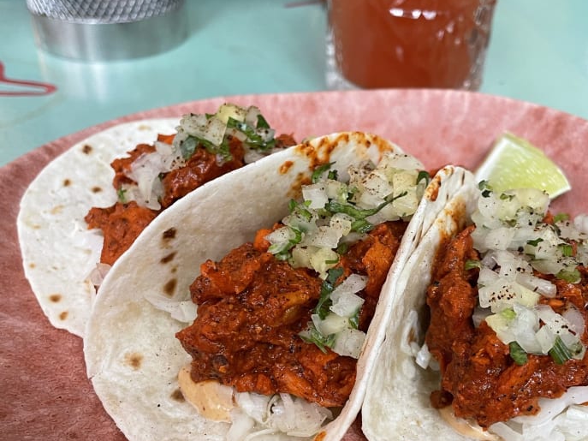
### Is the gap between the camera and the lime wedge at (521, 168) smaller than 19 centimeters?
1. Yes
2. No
2

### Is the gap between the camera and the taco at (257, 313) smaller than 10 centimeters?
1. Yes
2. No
2

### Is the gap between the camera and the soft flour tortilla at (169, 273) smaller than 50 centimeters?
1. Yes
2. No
1

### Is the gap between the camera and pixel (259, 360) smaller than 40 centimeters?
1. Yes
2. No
1

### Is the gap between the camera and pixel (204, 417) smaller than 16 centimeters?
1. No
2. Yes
1

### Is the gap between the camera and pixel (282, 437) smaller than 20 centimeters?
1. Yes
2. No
2

